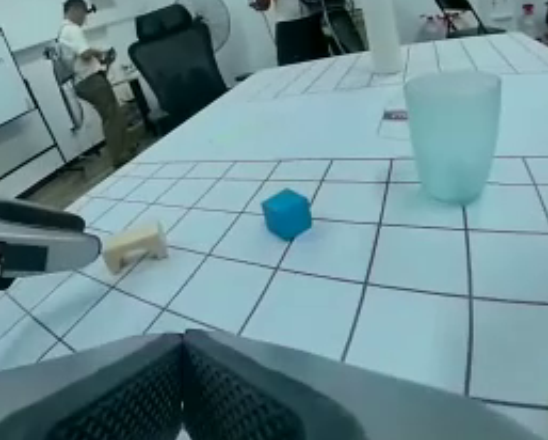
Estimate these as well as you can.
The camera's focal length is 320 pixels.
### In three-dimensional space, how far apart are point (45, 295) and the small blue cube at (284, 214)? (Unit: metres)
My estimate is 0.254 m.

### In three-dimensional space, how far apart are point (399, 67) and the translucent teal cup at (453, 133)? (Unit: metres)
My estimate is 0.488 m.

### In three-dimensional space, how far apart are point (297, 156) and point (246, 150)? (Unit: metres)
My estimate is 0.096 m.

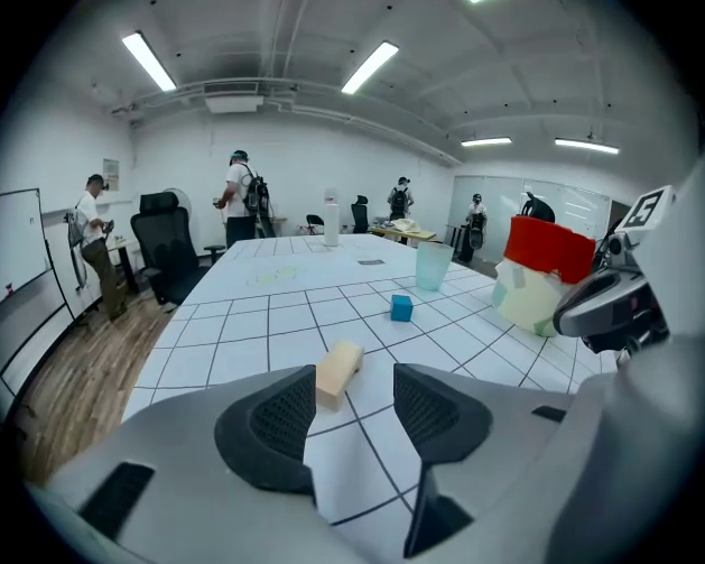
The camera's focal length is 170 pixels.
### In three-dimensional space, how far apart are the tan block at (339, 372) and the small blue cube at (401, 310)? (Unit: metres)
My estimate is 0.145 m.

### In three-dimensional space, how far apart are point (369, 149) and point (308, 144)? (Unit: metres)
My estimate is 1.398 m.

### In three-dimensional space, how far apart are point (270, 335) and point (209, 211)? (Unit: metres)
My estimate is 3.729 m.

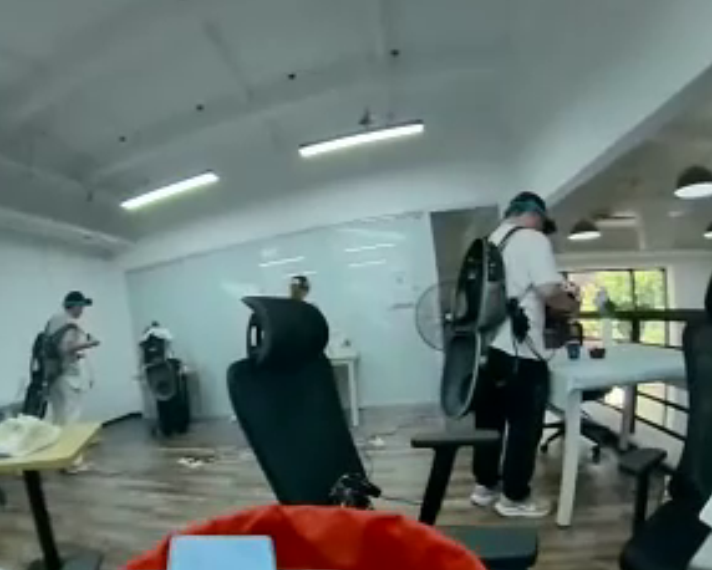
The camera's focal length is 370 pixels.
### In three-dimensional space, how far apart are point (165, 150) and point (212, 130)? (Unit: metres)
My estimate is 0.679 m.

### In three-dimensional space, how far apart are point (232, 479) and point (474, 185)? (Unit: metres)
My estimate is 4.255 m.

### In three-dimensional space, how far apart are point (115, 466) and point (178, 220)? (Unit: metres)
My estimate is 3.663 m.

